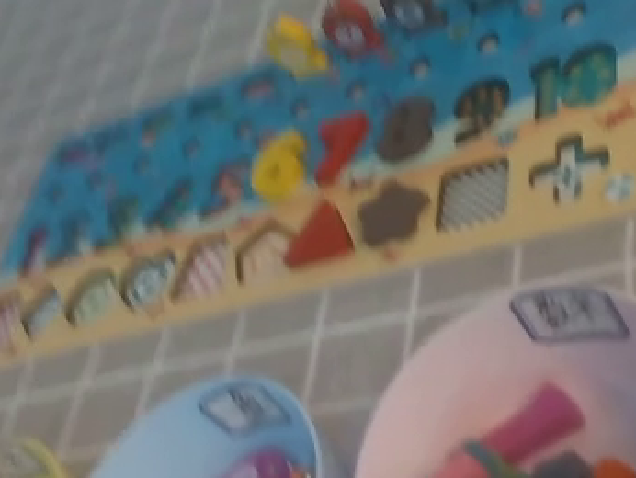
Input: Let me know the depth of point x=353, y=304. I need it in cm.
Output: Roughly 48.3cm.
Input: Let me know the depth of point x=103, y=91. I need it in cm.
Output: Roughly 76.3cm.
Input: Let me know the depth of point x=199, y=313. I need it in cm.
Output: Roughly 54.4cm.
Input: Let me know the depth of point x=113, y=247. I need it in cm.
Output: Roughly 63.0cm.
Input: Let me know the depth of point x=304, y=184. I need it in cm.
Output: Roughly 54.8cm.
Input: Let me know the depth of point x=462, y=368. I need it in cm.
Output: Roughly 38.9cm.
